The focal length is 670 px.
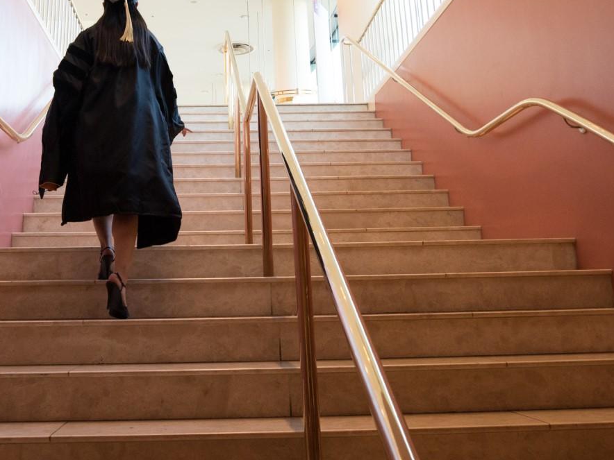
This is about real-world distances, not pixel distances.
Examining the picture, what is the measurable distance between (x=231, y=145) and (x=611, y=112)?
328 centimetres

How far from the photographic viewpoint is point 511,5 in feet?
12.5

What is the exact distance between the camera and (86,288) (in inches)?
101

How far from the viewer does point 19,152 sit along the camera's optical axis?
3.95 metres

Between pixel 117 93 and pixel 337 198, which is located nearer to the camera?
pixel 117 93

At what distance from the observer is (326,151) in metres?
5.40

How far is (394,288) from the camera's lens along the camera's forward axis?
274cm

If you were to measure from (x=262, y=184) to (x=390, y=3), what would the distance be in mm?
4132

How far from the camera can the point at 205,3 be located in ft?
40.8

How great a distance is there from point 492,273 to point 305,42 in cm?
1052

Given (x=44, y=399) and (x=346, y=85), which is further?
(x=346, y=85)

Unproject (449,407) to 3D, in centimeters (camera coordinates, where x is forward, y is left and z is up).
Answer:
(221, -42, -54)

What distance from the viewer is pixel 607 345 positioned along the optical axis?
2.63m

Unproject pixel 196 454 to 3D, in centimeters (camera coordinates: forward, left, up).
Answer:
(183, 30, -61)

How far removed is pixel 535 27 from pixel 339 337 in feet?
6.83

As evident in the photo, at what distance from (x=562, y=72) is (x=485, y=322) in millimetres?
1423

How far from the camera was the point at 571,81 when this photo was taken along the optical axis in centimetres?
326

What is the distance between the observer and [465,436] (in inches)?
77.4

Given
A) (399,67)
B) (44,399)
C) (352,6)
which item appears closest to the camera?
(44,399)

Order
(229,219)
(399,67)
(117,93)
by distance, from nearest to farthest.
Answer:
(117,93)
(229,219)
(399,67)

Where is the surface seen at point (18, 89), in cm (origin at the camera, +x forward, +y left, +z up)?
(392, 179, 87)

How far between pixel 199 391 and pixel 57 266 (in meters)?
1.15

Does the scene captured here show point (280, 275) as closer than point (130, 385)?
No
